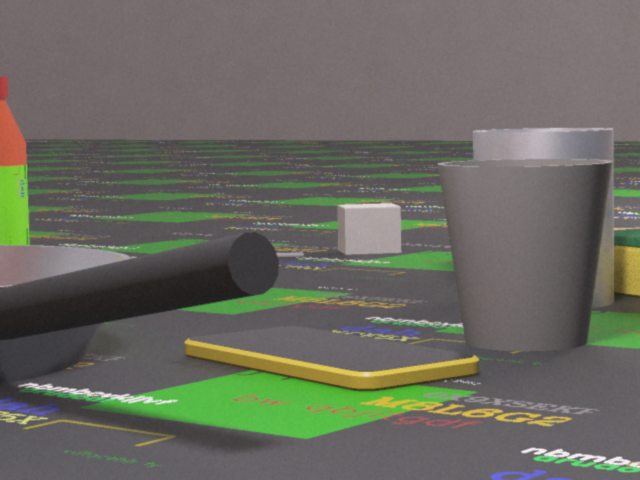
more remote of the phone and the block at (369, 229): The block
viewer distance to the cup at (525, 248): 80 centimetres
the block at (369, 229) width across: 5 centimetres
